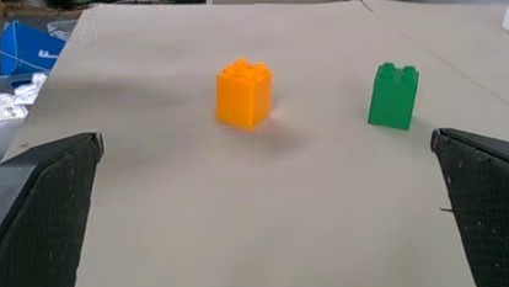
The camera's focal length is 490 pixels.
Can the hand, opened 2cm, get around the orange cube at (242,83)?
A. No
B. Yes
A.

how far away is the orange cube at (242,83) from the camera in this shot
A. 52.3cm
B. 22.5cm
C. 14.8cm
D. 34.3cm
D.

